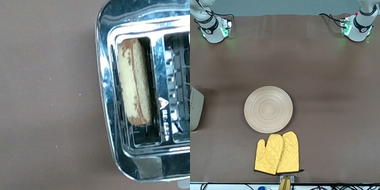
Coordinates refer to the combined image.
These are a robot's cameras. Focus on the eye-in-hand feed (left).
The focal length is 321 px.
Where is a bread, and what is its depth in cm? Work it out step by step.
Pixel: (136, 81)
Edges: (127, 40), (140, 125)
Size in the image = √((140 − 127)² + (125 − 40)²) = 86 px
True size ≈ 10.9 cm
Depth = focal length × true size / size in the image = 321 × 10.9 / 86 = 40.7 cm
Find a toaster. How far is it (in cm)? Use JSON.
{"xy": [160, 83], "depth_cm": 40.8}
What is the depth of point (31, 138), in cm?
61.4
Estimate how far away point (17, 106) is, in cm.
60.0
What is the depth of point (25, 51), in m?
0.577
